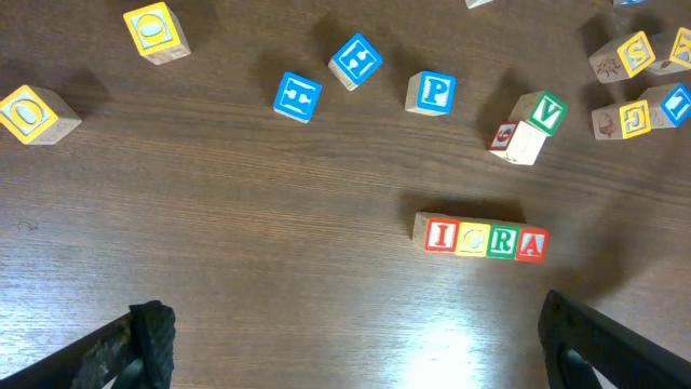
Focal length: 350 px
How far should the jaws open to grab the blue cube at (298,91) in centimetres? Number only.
2.9

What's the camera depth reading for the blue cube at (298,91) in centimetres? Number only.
27.1

